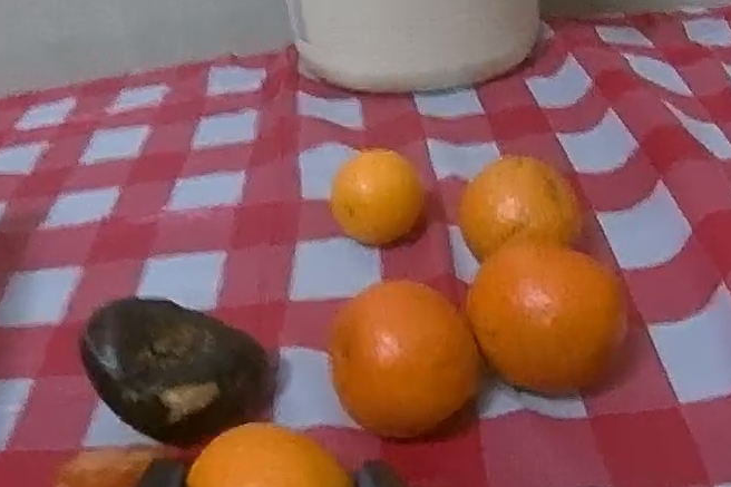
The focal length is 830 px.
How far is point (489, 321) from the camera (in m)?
0.203
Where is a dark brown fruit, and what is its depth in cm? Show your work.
Pixel: (182, 379)
Edges: (84, 328), (253, 413)
Apparent size = sqrt((253 - 84)**2 + (413 - 328)**2) = 189 px
Actual size ~ 5.1 cm
Distance from the camera = focal length * actual size / apparent size = 830 * 5.1 / 189 = 22.4 cm
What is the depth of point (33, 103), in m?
0.479
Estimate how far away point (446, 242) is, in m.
0.278
